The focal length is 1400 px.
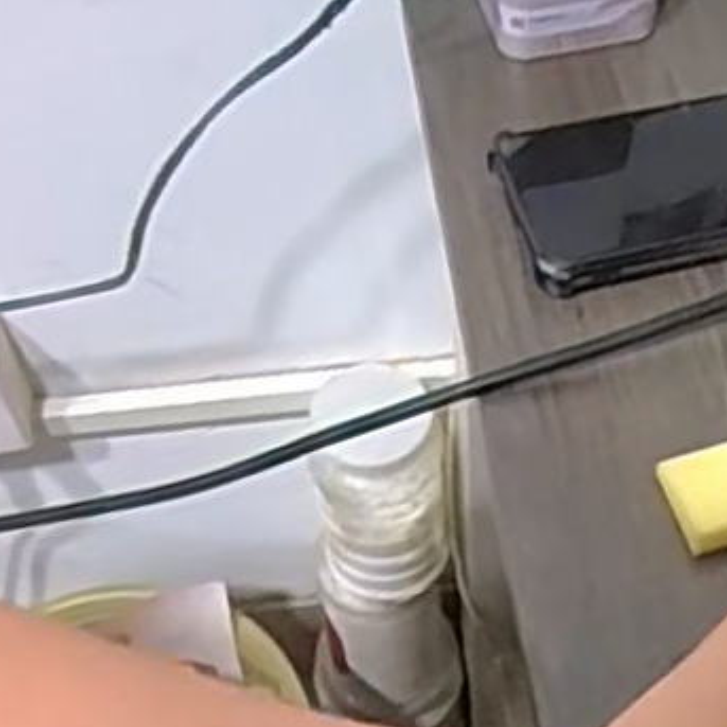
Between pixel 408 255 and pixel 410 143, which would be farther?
pixel 408 255

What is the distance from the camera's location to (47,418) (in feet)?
2.939

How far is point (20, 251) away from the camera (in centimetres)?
78.7

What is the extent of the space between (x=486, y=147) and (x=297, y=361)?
1.124 ft

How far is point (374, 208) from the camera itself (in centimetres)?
78.1

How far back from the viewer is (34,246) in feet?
2.571

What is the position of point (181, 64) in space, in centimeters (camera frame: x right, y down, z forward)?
(-9.1, -15.0, 71.0)

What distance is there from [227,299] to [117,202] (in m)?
0.099

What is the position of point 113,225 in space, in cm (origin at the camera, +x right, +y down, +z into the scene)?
(-13.5, -7.6, 77.8)

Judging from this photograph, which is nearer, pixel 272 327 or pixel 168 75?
pixel 168 75

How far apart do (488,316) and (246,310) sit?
0.334 meters

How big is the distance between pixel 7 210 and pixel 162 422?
19.3 cm

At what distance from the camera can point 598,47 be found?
60.3cm

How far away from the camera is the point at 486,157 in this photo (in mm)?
552

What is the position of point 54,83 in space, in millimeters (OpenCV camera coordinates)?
(-154, -140, 713)

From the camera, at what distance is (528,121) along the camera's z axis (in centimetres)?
55.3

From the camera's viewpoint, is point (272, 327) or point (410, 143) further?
point (272, 327)

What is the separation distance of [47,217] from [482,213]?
0.311m

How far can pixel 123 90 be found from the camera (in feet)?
2.352

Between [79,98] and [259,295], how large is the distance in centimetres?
16.7

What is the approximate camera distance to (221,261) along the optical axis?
808 millimetres
